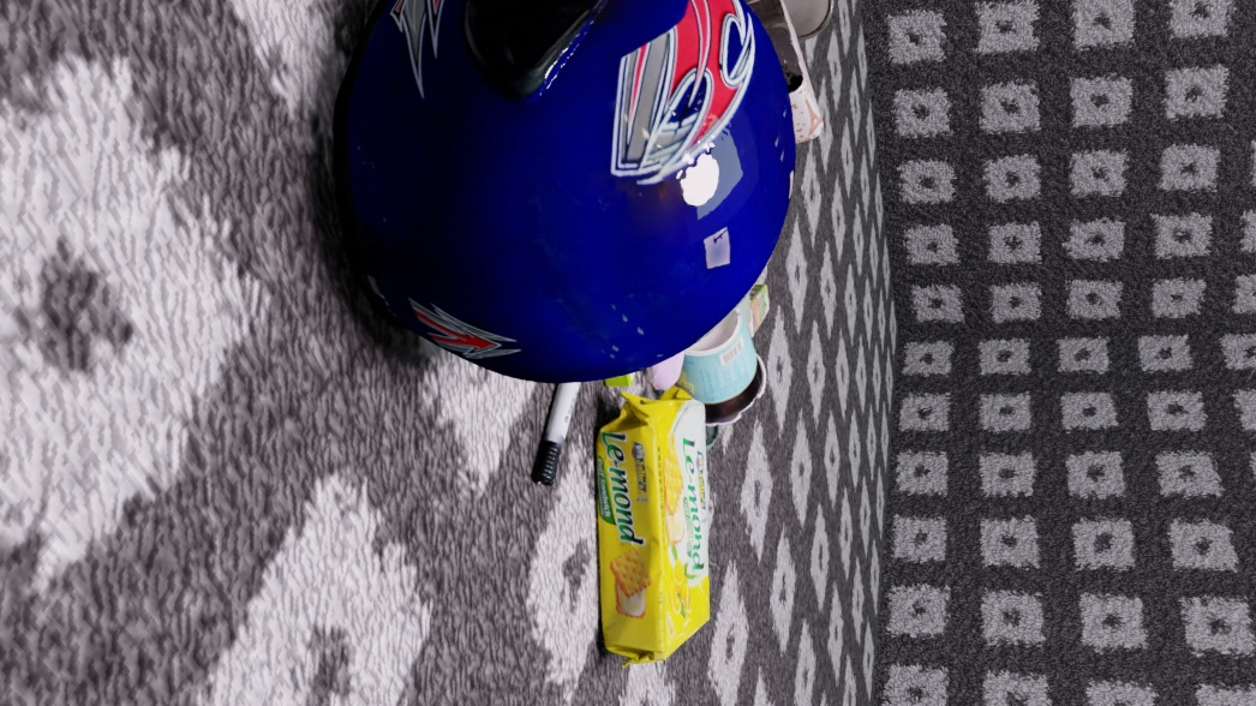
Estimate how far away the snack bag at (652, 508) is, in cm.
101.8
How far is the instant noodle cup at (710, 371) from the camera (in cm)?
111.6
